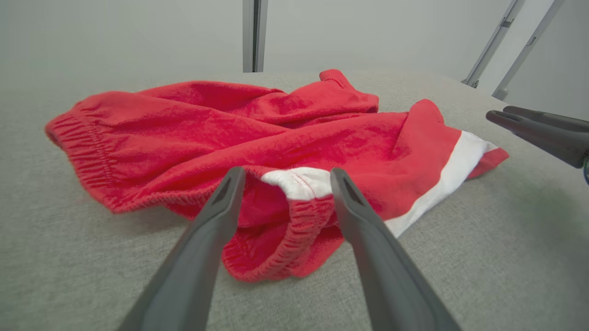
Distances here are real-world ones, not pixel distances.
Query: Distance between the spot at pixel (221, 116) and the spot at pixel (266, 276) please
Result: 12.5 cm
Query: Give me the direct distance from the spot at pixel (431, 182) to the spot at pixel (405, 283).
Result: 14.9 cm
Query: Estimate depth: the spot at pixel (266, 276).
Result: 12.3 cm
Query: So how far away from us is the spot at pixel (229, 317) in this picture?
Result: 11.4 cm
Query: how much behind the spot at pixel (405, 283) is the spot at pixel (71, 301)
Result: 5.0 cm
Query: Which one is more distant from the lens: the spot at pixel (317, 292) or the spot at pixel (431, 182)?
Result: the spot at pixel (431, 182)
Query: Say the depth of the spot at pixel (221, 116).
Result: 18.5 cm
